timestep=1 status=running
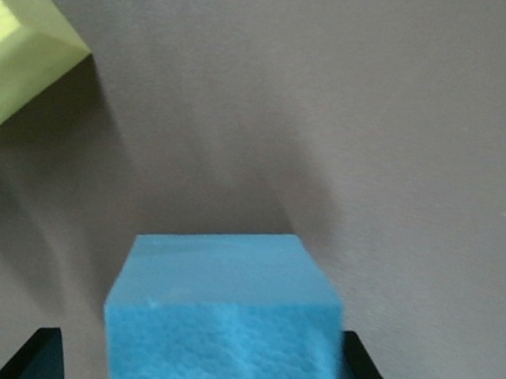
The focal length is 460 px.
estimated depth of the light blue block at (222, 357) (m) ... 0.114
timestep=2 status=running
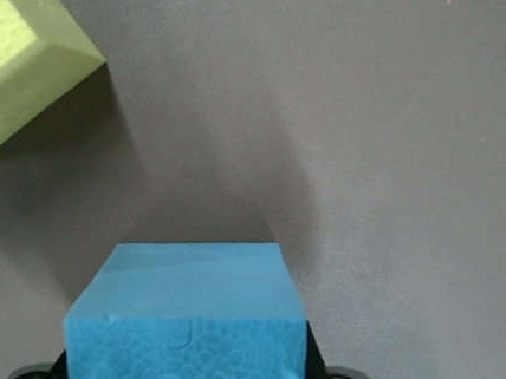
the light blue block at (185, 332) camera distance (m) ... 0.109
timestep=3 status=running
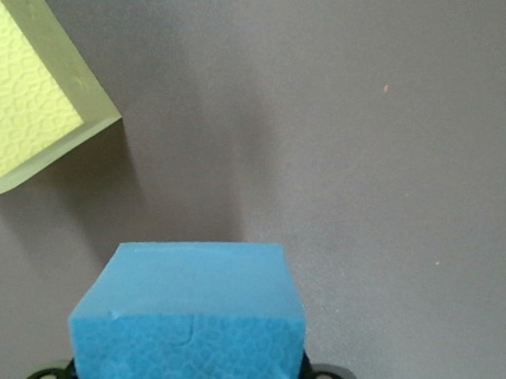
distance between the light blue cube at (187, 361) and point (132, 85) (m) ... 0.130
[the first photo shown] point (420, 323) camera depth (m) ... 0.188
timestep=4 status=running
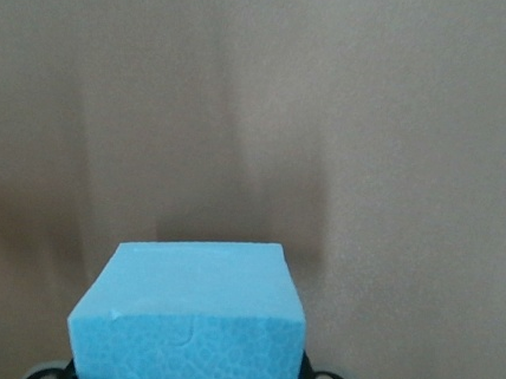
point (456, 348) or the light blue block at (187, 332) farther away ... point (456, 348)
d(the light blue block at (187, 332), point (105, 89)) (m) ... 0.099
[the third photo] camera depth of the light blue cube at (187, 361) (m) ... 0.113
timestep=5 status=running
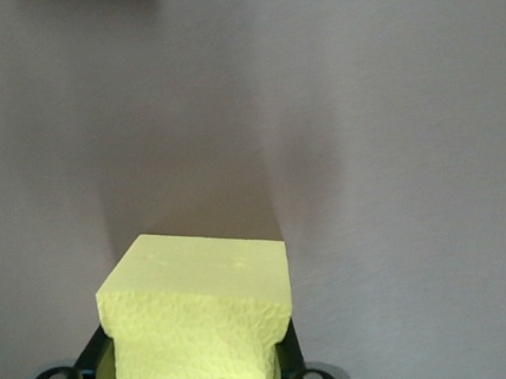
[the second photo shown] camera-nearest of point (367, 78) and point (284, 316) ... point (284, 316)
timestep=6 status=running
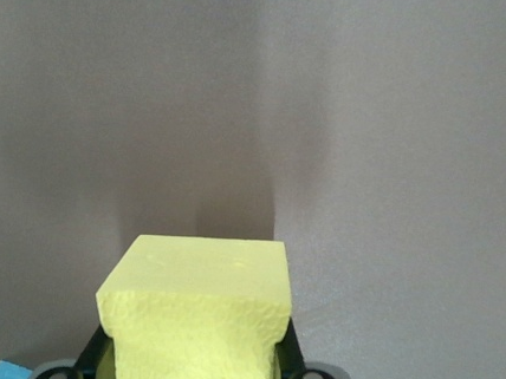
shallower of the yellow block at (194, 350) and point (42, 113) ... yellow block at (194, 350)
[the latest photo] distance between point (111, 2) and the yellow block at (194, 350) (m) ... 0.147
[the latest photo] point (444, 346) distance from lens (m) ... 0.221
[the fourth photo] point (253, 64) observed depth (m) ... 0.166
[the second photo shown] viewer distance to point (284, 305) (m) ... 0.119
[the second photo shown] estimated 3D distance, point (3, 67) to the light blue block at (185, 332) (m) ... 0.073
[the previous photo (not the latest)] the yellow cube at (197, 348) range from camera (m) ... 0.134
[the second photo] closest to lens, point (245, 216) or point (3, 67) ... point (3, 67)
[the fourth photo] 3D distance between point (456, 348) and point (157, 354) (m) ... 0.129
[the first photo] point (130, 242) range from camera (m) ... 0.169
